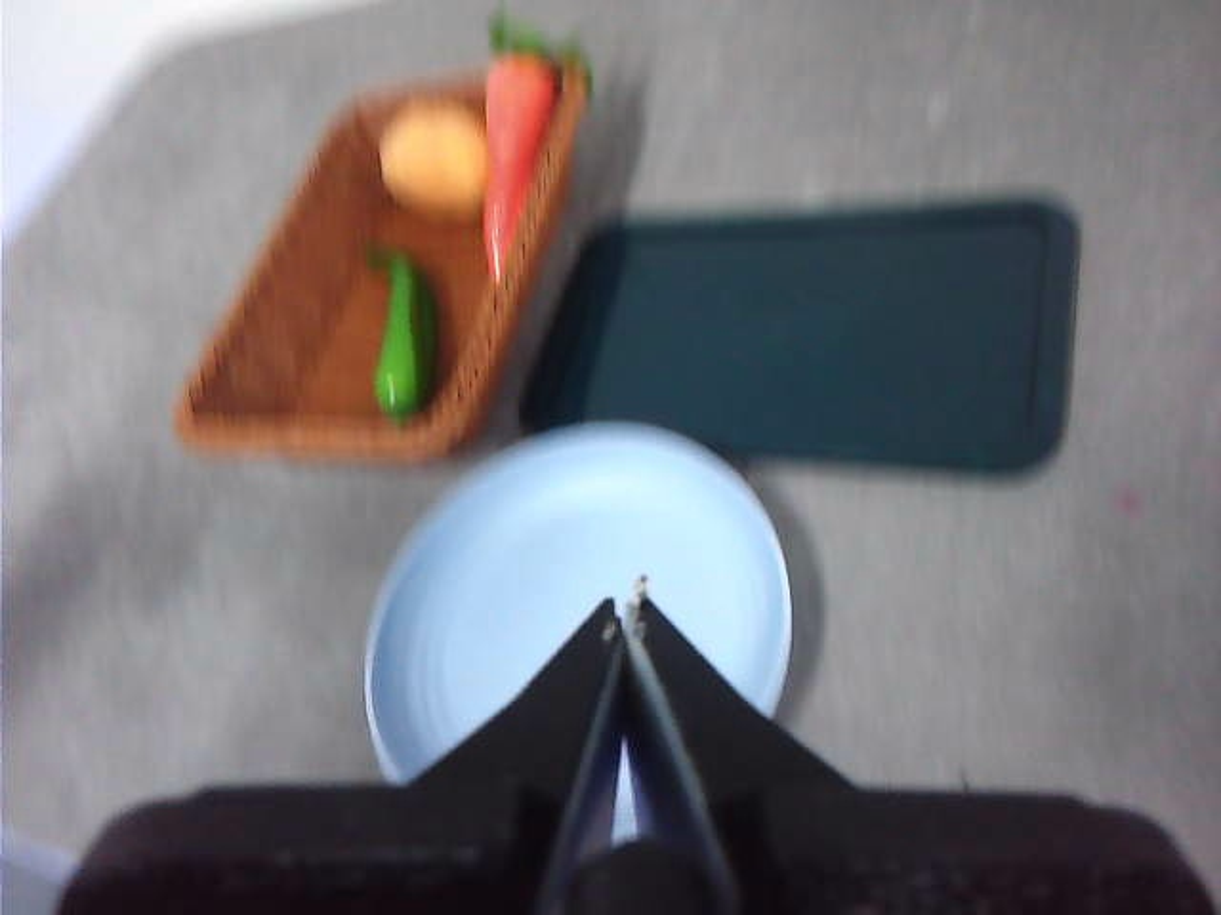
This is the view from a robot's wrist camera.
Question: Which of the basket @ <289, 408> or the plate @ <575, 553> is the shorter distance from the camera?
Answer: the plate

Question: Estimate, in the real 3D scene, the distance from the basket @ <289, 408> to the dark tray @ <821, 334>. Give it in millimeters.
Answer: roughly 323 millimeters

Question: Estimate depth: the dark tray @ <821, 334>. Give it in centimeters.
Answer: roughly 43.2 centimeters

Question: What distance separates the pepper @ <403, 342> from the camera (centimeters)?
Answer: roughly 47.6 centimeters

